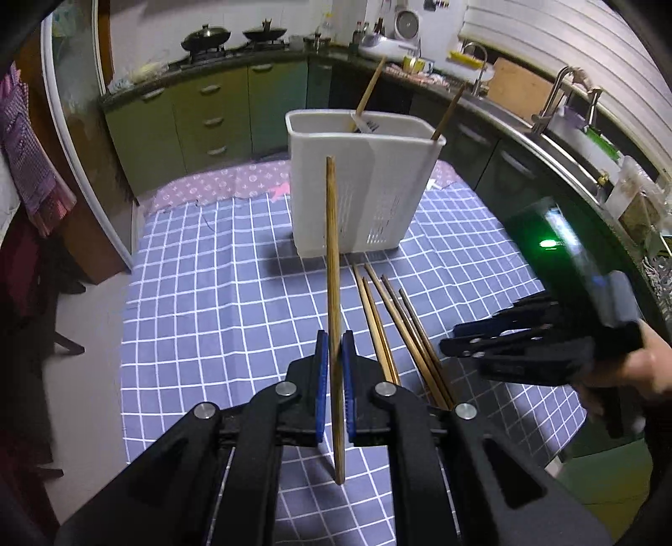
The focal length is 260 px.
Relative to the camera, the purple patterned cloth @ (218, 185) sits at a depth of 37.8 centimetres.
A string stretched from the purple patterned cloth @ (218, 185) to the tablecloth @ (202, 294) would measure 20.9 centimetres.
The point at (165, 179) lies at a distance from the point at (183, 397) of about 166.5 centimetres.
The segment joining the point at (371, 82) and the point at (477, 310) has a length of 28.5 centimetres.
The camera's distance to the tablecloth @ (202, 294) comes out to 26.5 centimetres.
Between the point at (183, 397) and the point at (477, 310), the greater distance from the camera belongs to the point at (477, 310).
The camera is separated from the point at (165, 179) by 134.6 centimetres.
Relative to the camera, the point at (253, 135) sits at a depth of 148.5 centimetres.
